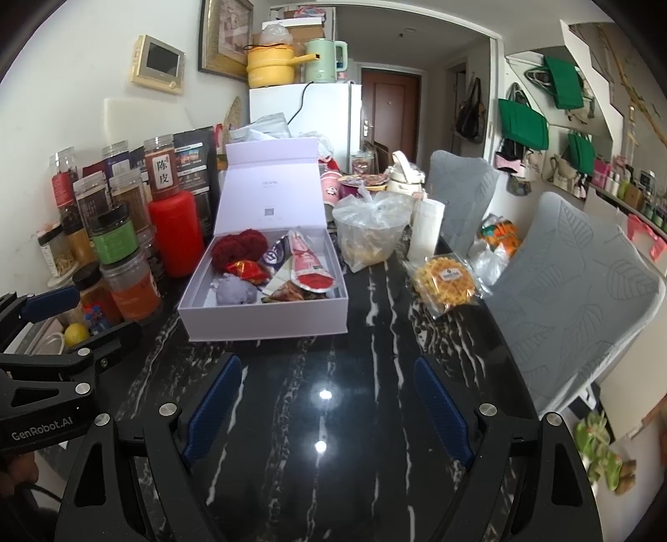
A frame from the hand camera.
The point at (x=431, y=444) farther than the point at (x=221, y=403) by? 4.7 inches
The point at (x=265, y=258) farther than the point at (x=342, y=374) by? 5.6 inches
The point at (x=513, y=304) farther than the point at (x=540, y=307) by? 3.2 inches
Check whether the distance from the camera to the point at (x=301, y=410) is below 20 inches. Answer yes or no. Yes
